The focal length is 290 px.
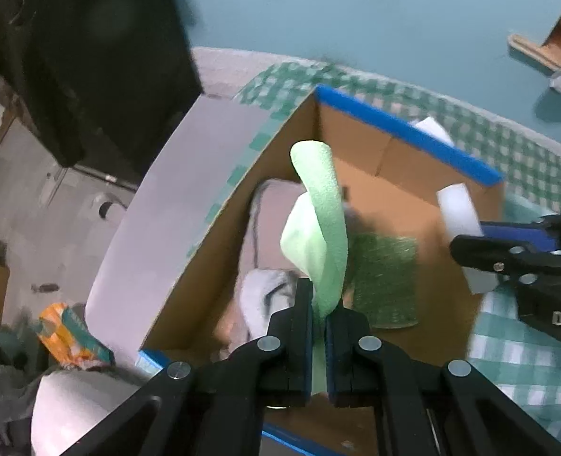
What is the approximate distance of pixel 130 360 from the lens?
0.291 meters

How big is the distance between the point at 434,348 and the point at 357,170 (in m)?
0.240

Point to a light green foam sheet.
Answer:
(321, 233)

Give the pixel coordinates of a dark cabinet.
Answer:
(80, 23)

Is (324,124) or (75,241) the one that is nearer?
(324,124)

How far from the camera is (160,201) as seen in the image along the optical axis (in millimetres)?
359

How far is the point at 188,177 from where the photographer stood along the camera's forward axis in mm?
370

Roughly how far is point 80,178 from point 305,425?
1.516 meters

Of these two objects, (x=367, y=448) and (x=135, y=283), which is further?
(x=135, y=283)

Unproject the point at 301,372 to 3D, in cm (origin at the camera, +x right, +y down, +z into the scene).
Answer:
(0.5, 4.1, 7.5)

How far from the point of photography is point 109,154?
31.50 inches

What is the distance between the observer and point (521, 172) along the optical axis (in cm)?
70.8

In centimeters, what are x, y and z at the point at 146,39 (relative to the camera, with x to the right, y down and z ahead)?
(-41.7, -54.3, 66.2)

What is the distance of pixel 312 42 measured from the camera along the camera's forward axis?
0.757 meters

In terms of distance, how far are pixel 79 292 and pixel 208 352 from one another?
3.662 feet

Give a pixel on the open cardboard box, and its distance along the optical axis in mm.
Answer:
(409,132), 259 mm

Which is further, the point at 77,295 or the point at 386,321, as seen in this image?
the point at 77,295

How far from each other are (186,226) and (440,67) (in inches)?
32.08

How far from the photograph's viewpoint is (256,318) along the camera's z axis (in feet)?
0.715

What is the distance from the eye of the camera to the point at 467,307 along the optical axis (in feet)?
0.690
